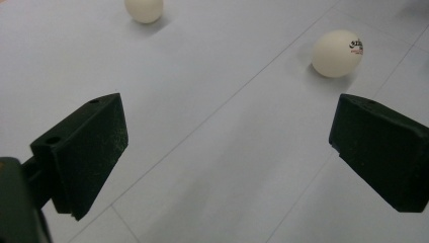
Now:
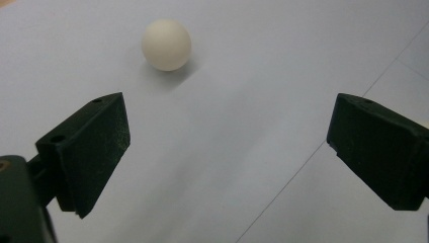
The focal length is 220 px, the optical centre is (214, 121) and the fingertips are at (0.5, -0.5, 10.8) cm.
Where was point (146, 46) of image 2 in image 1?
[128, 4]
